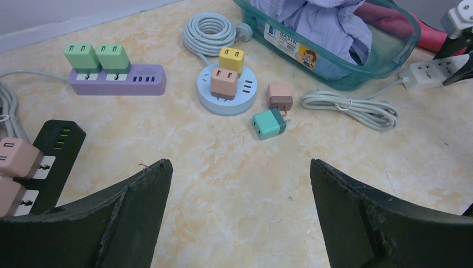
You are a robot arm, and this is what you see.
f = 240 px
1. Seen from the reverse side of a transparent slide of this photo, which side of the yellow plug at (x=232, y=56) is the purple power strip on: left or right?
right
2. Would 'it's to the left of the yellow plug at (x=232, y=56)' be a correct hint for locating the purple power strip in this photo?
yes
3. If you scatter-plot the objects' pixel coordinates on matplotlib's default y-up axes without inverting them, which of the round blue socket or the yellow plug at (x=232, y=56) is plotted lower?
the yellow plug
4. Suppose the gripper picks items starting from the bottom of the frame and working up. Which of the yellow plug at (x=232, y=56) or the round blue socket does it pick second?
the yellow plug
